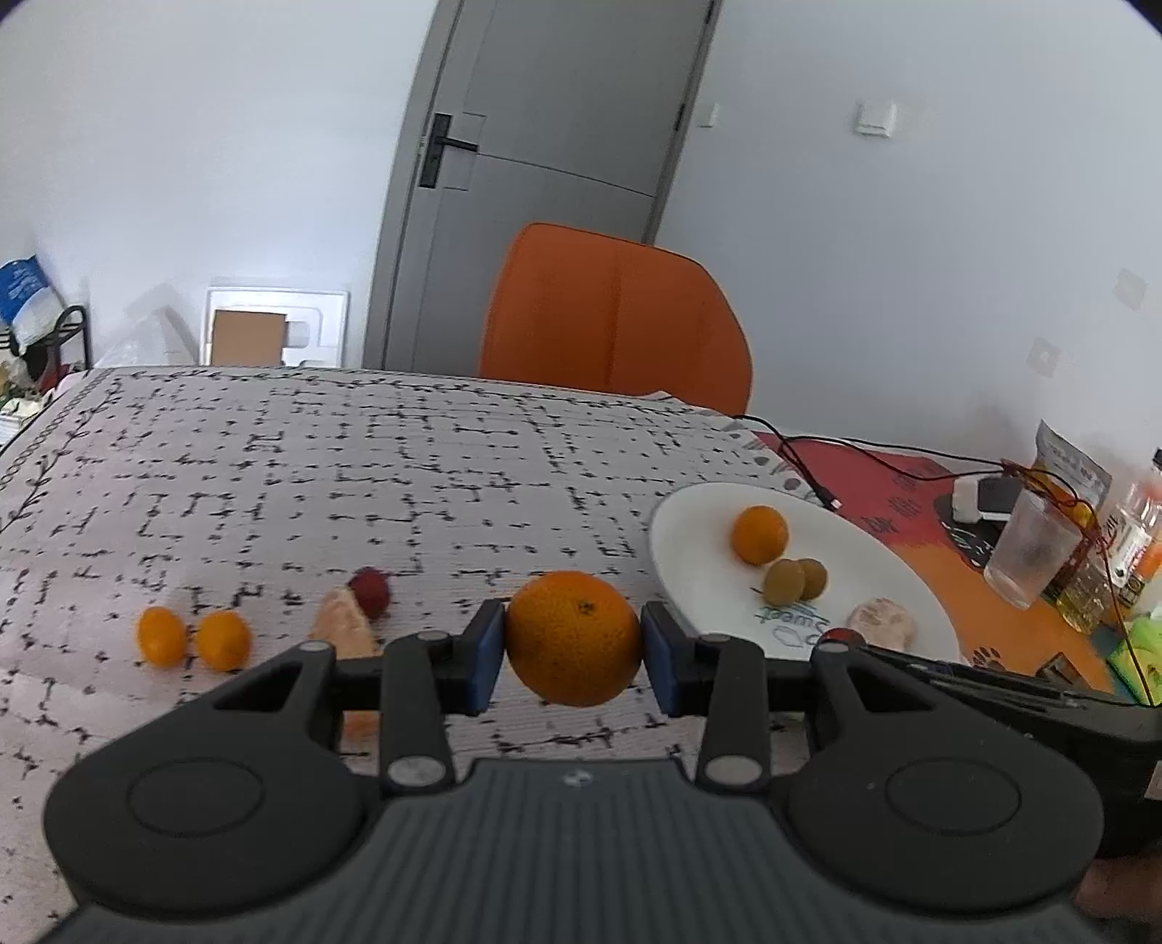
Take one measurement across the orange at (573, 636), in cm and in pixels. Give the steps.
Actual size: about 3.4 cm
Edge pixels: (573, 571), (573, 706)
Size in pixels = 706 - 571 = 135 px
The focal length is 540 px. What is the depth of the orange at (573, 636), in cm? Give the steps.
Distance from the camera = focal length * actual size / size in pixels = 540 * 3.4 / 135 = 13.6 cm
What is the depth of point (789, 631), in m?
0.289
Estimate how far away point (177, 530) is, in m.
0.228
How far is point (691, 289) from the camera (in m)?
0.855
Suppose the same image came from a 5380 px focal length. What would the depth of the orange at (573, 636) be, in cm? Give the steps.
Distance from the camera = focal length * actual size / size in pixels = 5380 * 3.4 / 135 = 135.5 cm
